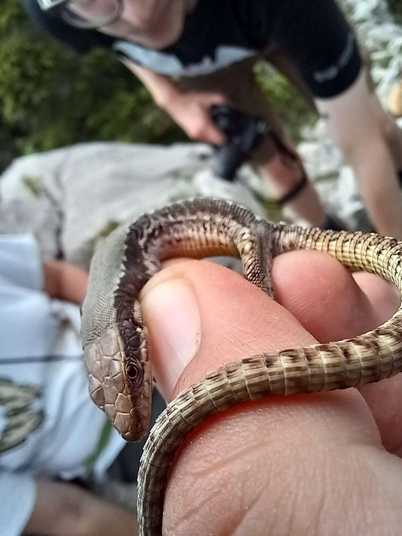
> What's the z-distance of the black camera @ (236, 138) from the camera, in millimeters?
1345mm
